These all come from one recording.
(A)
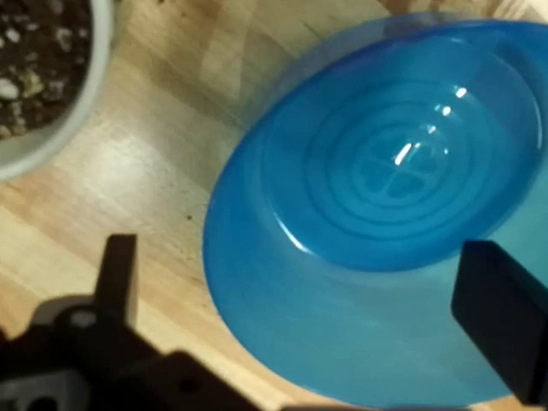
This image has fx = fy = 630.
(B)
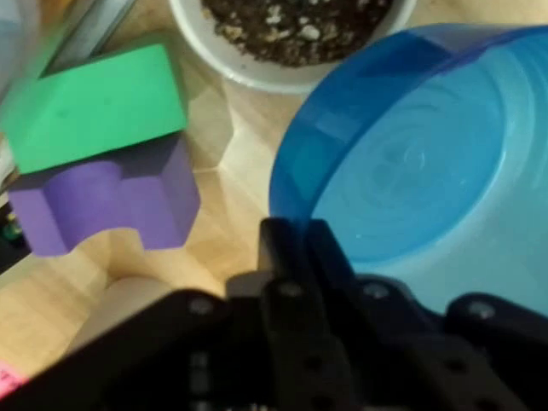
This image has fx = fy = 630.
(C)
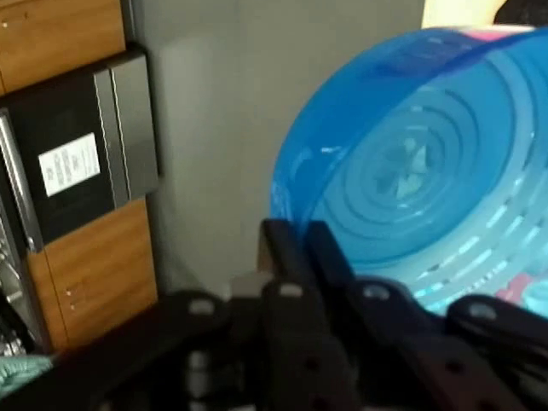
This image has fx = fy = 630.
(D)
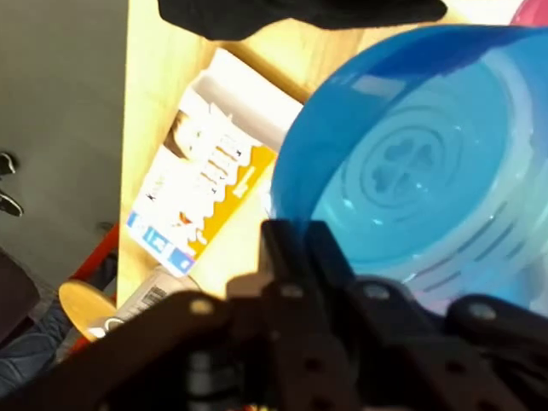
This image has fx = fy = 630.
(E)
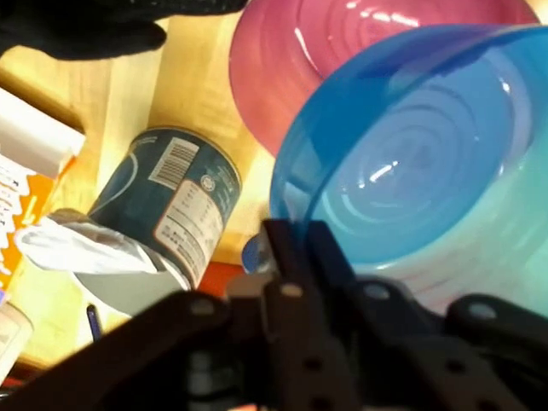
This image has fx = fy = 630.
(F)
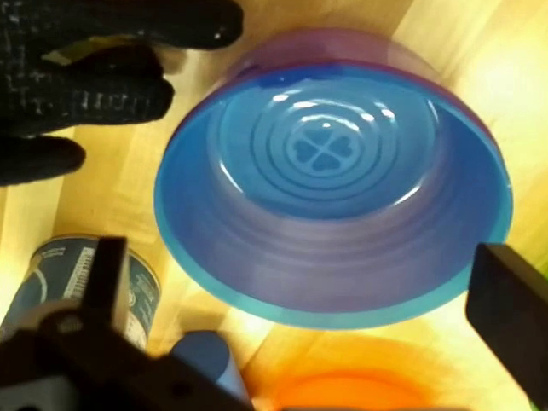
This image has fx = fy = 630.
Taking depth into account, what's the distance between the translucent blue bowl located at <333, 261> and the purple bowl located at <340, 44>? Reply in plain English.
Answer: Best guess: 9.5 cm.
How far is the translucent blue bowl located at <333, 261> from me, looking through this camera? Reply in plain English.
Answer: 26.5 cm or so.
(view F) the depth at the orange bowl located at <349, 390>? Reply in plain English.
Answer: It's about 36.7 cm away.
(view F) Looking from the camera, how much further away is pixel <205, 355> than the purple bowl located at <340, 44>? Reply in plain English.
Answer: Close to 14.6 cm.
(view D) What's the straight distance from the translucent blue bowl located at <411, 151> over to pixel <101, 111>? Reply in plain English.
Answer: About 231.5 cm, straight-line.
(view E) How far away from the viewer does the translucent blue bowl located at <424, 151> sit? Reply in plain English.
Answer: It's about 20.2 cm away.
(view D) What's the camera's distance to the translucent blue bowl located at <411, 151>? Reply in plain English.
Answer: Looks like 20.2 cm.
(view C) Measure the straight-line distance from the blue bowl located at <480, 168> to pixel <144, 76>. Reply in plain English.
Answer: It comes to 296.0 cm.
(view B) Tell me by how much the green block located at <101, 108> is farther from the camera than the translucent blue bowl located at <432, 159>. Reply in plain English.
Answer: My estimate is 3.4 cm.
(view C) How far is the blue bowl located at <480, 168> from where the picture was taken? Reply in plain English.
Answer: About 21.5 cm.
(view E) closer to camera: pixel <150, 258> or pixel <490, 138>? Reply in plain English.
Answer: That would be pixel <490, 138>.
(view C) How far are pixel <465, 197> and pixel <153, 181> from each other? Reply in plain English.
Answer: approx 330.3 cm
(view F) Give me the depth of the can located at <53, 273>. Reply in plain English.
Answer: Looks like 30.1 cm.
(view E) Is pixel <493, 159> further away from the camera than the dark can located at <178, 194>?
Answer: No
